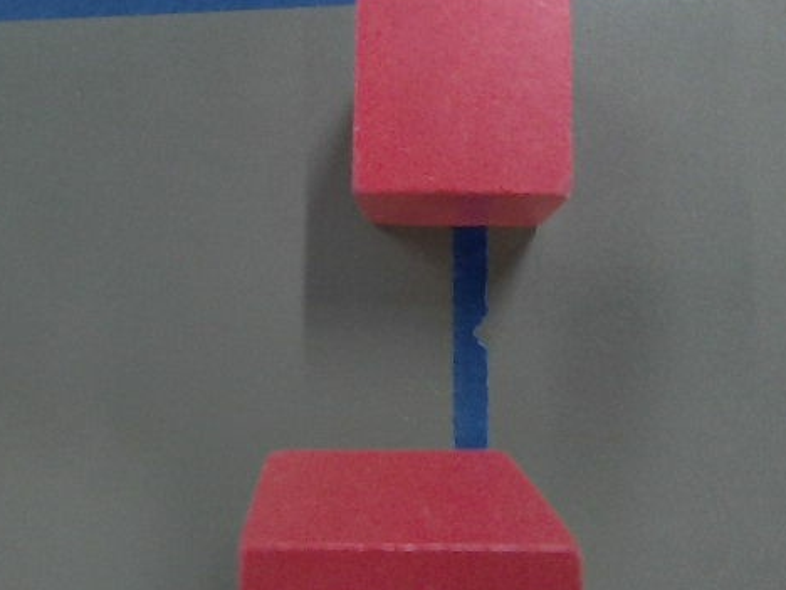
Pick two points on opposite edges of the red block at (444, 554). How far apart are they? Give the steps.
Physical size ≈ 5.7 cm
Opposite edges: (242, 554), (578, 554)
Apparent size = 578 - 242 = 336 px
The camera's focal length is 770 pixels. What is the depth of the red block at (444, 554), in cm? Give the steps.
Depth = focal length · physical size / apparent size = 770 · 5.7 / 336 = 13.1 cm
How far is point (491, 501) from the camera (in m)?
0.15
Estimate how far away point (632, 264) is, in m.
0.22
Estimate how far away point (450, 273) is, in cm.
22.3
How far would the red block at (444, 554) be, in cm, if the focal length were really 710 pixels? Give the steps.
Depth = focal length · physical size / apparent size = 710 · 5.7 / 336 = 12.0 cm
